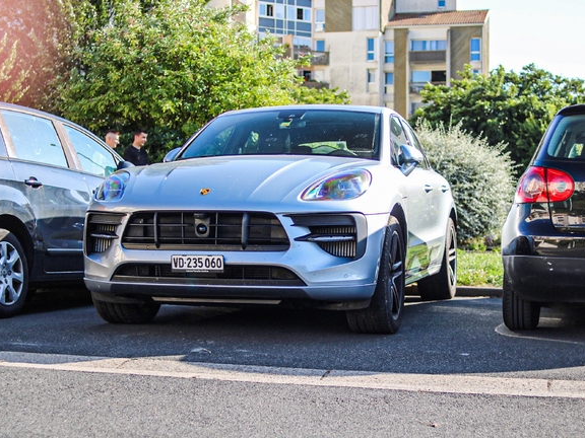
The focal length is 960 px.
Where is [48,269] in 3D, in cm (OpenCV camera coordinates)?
(-207, 43, 810)

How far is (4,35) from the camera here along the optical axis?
23.8 metres

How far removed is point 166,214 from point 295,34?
239ft

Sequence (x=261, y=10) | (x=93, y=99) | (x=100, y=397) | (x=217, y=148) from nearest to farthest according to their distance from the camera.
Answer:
(x=100, y=397) < (x=217, y=148) < (x=93, y=99) < (x=261, y=10)

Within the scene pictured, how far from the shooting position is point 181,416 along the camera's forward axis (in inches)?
161

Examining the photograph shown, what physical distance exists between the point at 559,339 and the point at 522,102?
40198 mm

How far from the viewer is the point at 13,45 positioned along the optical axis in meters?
23.7

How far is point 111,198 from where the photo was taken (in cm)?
643

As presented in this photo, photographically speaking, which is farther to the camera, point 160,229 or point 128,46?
point 128,46

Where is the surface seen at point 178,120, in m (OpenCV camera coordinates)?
(-2.75, -2.39, 23.06)

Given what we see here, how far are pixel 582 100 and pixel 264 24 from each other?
30.2 meters

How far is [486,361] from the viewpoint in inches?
215

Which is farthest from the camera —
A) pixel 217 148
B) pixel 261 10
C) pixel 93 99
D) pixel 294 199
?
pixel 261 10

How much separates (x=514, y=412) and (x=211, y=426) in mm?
1324

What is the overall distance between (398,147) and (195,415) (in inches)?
156

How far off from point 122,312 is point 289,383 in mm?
2324

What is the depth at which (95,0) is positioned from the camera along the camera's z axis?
84.8 ft

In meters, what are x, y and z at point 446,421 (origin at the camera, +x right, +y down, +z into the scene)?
(0.65, 0.85, 4.02)

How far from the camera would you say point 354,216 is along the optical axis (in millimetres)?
5940

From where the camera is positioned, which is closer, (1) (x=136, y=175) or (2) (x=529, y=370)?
(2) (x=529, y=370)

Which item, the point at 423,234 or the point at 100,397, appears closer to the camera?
the point at 100,397

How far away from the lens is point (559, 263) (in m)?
6.00

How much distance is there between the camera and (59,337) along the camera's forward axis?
625 cm
